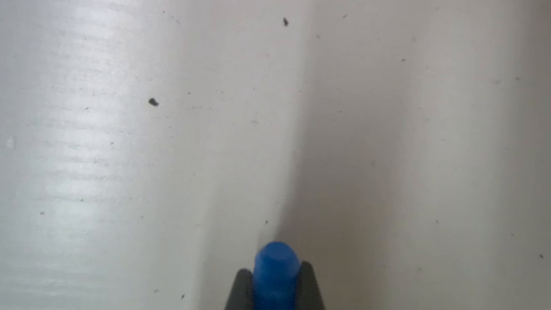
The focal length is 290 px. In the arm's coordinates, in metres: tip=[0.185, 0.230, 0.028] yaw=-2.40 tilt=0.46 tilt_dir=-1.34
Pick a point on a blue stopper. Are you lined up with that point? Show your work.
Blue stopper: pixel (274, 272)
Where the gripper would land: (267, 286)
Gap right in the image: about 0.001 m
Gap up in the image: about 0.009 m
Image right, in the arm's axes = (cos(yaw), sin(yaw)) = (cos(-2.40), sin(-2.40)) = (-0.737, -0.675)
Image up, in the arm's axes = (-sin(yaw), cos(yaw)) = (0.675, -0.737)
Move = gap right * image right + gap up * image up = 0.001 * (-0.737, -0.675) + 0.009 * (0.675, -0.737) = (0.005, -0.007) m
Target = tip + move = (0.185, 0.230) + (0.005, -0.007) = (0.190, 0.223) m
Distance to move = sqrt(0.005^2 + (-0.007)^2) = 0.009 m
Lined up (within 0.02 m)? 0.009 < 0.02, so yes
